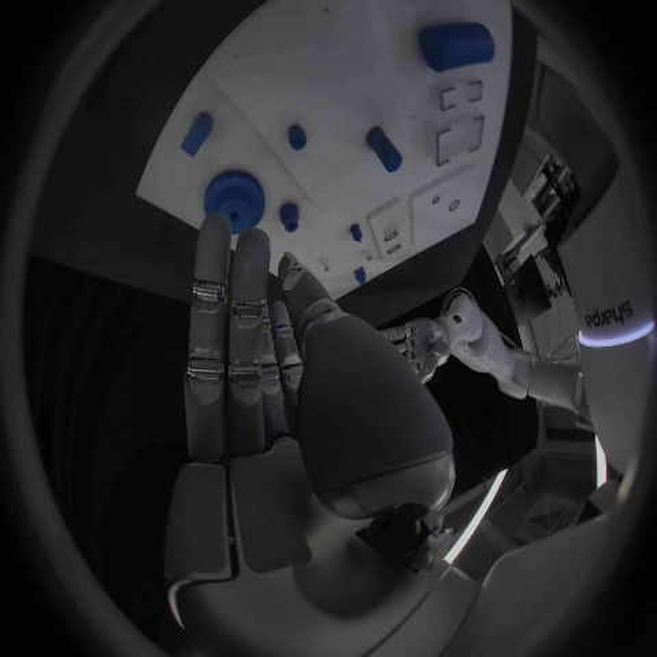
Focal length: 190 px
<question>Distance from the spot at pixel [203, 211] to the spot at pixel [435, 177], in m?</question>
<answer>0.291 metres</answer>
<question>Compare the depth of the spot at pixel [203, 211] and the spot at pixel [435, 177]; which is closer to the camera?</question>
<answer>The spot at pixel [203, 211] is in front.</answer>
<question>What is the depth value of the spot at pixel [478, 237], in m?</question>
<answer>Looks like 0.353 metres.</answer>
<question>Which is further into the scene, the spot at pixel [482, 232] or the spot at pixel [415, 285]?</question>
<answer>It's the spot at pixel [415, 285].</answer>
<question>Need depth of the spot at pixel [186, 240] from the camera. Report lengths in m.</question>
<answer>Roughly 0.178 metres.</answer>
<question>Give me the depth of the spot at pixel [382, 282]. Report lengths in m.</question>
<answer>0.427 metres or so.</answer>
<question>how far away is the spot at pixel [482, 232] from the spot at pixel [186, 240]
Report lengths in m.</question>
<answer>That's roughly 0.600 metres.</answer>
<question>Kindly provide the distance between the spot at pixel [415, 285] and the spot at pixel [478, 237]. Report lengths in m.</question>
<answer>Best guess: 0.212 metres.</answer>
